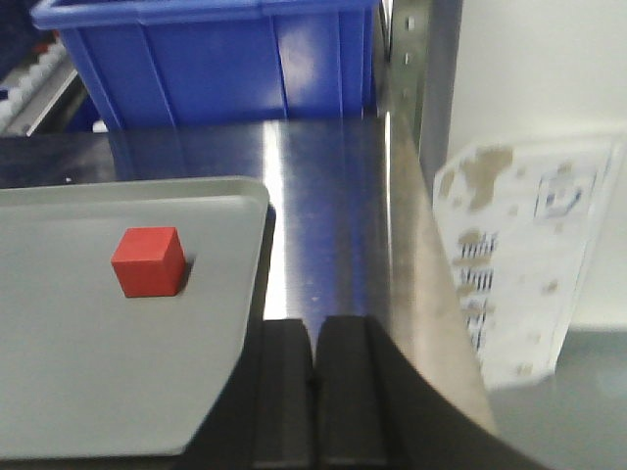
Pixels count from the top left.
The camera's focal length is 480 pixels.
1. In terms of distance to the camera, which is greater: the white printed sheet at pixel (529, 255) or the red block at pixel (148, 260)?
The white printed sheet
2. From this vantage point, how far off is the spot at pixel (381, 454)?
7.1 centimetres
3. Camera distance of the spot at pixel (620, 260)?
96.0 centimetres
